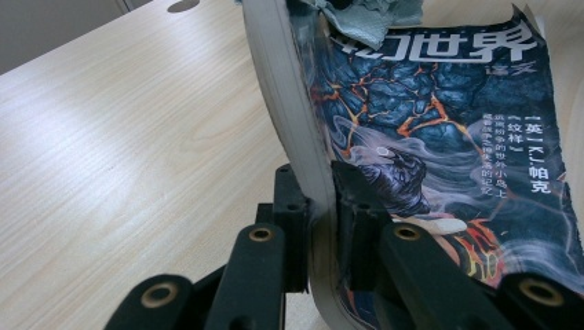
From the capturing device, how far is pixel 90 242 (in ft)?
0.594

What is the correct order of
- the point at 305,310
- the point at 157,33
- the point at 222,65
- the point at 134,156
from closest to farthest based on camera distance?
the point at 305,310 → the point at 134,156 → the point at 222,65 → the point at 157,33

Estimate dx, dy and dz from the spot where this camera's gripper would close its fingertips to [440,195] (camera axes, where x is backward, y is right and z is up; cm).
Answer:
(-3.2, 6.3, -0.8)

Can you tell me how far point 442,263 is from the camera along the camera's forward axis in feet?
0.194

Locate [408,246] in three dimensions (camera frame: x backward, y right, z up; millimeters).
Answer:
(-64, 25, -18)

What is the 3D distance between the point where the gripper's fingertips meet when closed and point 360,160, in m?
0.067

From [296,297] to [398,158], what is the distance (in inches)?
3.70

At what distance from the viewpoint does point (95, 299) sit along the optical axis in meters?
0.157

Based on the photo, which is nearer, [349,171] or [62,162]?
[349,171]

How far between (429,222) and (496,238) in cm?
2.5

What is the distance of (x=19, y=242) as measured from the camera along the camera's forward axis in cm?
18.9

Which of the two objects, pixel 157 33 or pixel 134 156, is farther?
pixel 157 33

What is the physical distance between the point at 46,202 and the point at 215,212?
12.9 cm

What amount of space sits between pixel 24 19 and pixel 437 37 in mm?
1793

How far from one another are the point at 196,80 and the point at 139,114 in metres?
0.062

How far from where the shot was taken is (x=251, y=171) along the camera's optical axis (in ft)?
0.657

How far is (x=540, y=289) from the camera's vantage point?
56mm

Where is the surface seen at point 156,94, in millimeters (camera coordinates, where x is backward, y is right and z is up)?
(-284, -129, 68)

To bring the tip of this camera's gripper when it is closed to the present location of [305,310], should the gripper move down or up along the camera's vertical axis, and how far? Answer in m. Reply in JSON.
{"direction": "down", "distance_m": 0.057}

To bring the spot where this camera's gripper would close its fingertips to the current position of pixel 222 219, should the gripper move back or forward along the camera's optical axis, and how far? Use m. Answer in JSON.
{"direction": "forward", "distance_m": 0.065}

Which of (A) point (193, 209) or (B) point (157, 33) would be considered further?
(B) point (157, 33)

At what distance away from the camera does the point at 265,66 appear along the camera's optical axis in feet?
0.245

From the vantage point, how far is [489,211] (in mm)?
131

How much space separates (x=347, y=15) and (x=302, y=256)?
239 mm

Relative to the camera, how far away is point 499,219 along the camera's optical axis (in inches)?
4.93

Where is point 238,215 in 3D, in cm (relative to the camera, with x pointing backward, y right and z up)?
(-17.8, -3.2, -3.0)

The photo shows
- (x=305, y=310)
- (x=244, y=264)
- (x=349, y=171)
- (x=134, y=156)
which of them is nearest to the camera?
(x=244, y=264)
